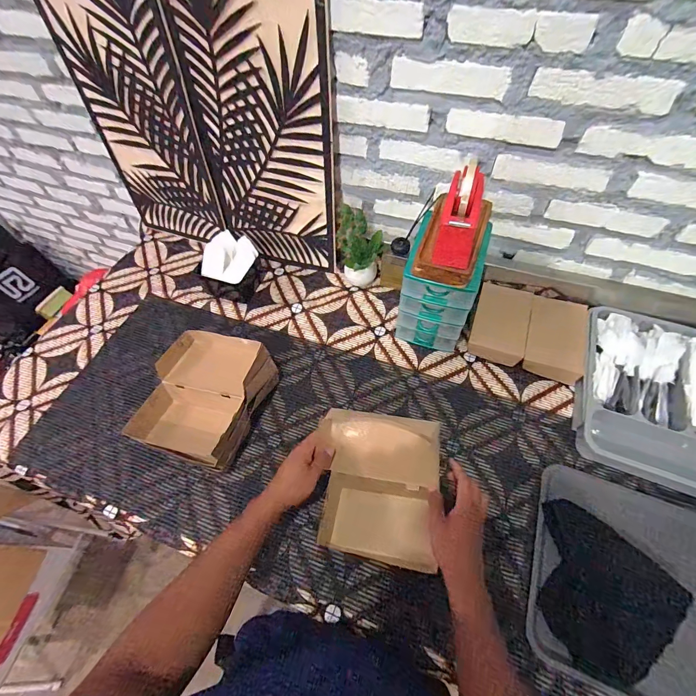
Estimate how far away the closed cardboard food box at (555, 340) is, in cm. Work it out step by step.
Opposite edges: (564, 301), (551, 380)
Real size ~ 17.0 cm
Size in the image = sqrt((564 - 551)**2 + (380 - 301)**2) = 80 px
Focal length ~ 350 px
Distance from the camera = focal length * real size / size in the image = 350 * 17.0 / 80 = 74.4 cm
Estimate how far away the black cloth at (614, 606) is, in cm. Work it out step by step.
Opposite edges: (542, 504), (684, 618)
Real size ~ 26.7 cm
Size in the image = sqrt((684 - 542)**2 + (618 - 504)**2) = 182 px
Distance from the camera = focal length * real size / size in the image = 350 * 26.7 / 182 = 51.3 cm
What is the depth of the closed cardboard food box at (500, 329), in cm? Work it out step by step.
Opposite edges: (511, 288), (493, 363)
Real size ~ 17.1 cm
Size in the image = sqrt((511 - 493)**2 + (363 - 288)**2) = 77 px
Distance from the camera = focal length * real size / size in the image = 350 * 17.1 / 77 = 77.7 cm
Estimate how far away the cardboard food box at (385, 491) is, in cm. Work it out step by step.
Opposite edges: (380, 414), (380, 563)
Real size ~ 23.8 cm
Size in the image = 563 - 414 = 149 px
Distance from the camera = focal length * real size / size in the image = 350 * 23.8 / 149 = 55.9 cm
